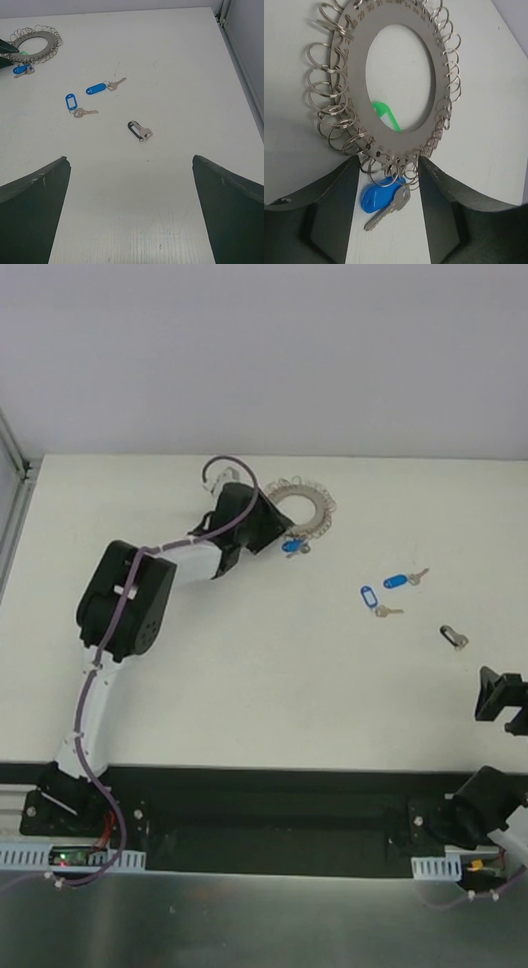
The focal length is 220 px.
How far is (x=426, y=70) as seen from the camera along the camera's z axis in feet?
0.69

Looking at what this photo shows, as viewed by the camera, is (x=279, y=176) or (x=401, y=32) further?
(x=401, y=32)

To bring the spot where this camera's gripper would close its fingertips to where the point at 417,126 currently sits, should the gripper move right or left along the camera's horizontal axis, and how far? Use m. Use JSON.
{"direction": "right", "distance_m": 0.027}

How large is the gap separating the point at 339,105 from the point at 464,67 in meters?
0.19

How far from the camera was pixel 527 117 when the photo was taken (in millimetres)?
552

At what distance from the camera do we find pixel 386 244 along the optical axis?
189 millimetres

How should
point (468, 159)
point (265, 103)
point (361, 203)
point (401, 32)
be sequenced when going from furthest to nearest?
1. point (468, 159)
2. point (401, 32)
3. point (361, 203)
4. point (265, 103)

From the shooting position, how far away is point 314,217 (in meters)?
0.06

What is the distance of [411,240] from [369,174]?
99 mm

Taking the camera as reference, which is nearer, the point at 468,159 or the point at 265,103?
the point at 265,103

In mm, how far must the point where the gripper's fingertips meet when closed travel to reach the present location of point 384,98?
53

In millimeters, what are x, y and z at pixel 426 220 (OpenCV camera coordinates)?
(16, 48, 116)

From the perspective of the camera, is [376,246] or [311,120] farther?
[376,246]

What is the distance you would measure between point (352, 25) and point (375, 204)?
0.13m

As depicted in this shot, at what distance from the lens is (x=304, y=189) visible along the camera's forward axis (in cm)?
8.7

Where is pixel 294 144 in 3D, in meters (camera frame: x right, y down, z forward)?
(-0.058, 0.007, 0.121)

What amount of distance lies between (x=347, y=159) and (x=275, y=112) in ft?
0.16

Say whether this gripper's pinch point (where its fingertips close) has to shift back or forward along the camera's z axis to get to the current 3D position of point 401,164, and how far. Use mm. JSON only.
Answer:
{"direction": "forward", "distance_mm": 39}

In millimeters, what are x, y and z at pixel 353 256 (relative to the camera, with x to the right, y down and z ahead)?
(-33, 95, 161)

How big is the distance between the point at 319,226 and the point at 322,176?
0.07 m

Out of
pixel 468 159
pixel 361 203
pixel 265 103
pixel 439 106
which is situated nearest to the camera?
pixel 265 103

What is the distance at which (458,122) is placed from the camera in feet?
0.90

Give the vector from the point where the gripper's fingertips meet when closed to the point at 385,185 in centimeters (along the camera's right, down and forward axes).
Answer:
(-0.2, 2.4, 2.8)

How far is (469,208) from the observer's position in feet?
0.20

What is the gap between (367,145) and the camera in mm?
157

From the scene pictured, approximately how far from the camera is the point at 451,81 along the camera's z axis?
24.8 cm

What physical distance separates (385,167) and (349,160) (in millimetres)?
49
